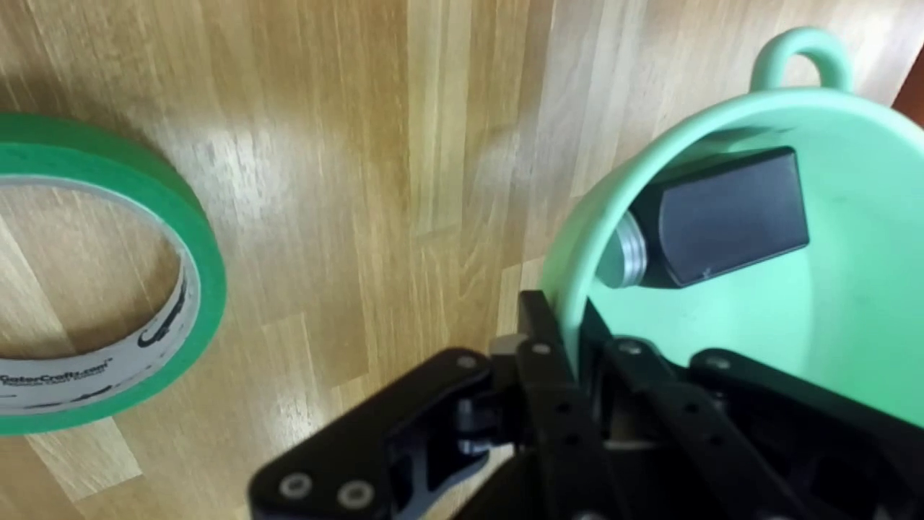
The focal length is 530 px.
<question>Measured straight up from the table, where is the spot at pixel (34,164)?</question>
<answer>It's 0.9 inches up.</answer>
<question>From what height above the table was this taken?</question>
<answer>It's 7.3 inches up.</answer>
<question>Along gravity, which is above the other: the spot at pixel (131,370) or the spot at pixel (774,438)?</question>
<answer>It's the spot at pixel (774,438).</answer>
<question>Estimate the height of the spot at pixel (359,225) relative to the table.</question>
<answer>It's 0.0 inches up.</answer>
